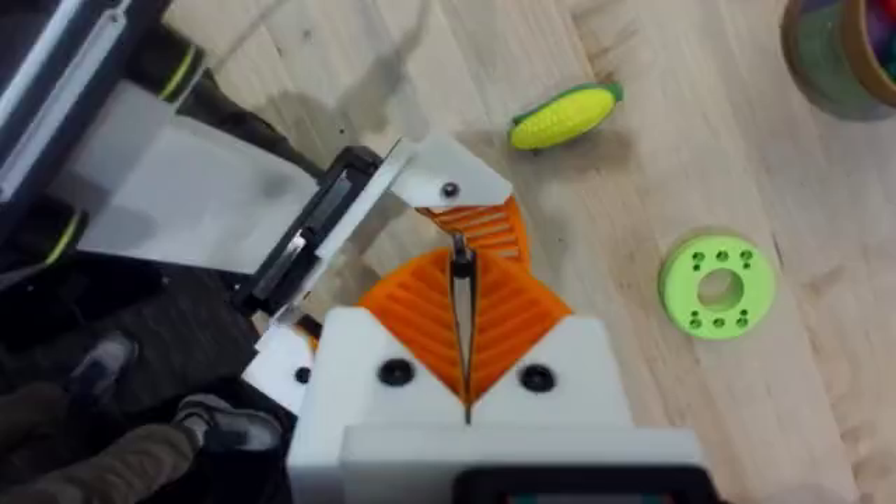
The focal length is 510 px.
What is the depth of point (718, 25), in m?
0.408
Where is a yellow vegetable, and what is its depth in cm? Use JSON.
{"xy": [577, 109], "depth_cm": 39.4}
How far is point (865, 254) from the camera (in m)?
0.435
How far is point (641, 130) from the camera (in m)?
0.425
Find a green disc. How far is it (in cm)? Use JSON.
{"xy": [714, 315], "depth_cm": 42.9}
